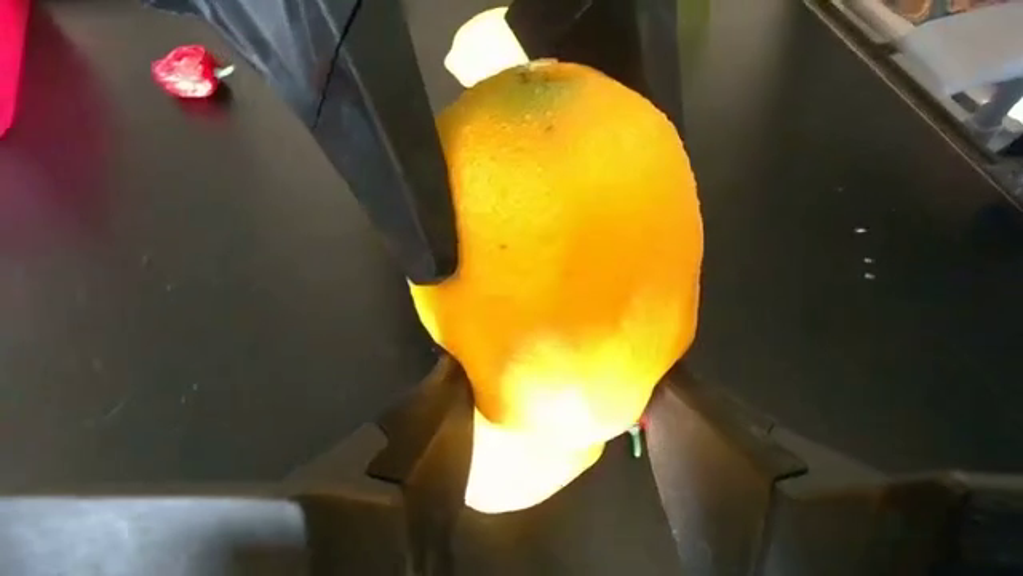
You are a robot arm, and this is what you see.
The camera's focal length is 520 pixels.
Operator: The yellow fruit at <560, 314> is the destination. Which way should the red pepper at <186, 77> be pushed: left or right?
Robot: right
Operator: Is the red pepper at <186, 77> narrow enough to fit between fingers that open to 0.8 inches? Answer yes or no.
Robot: No
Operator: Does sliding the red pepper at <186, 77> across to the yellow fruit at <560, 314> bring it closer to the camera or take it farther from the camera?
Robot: closer
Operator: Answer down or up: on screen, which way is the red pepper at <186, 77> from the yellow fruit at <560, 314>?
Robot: up
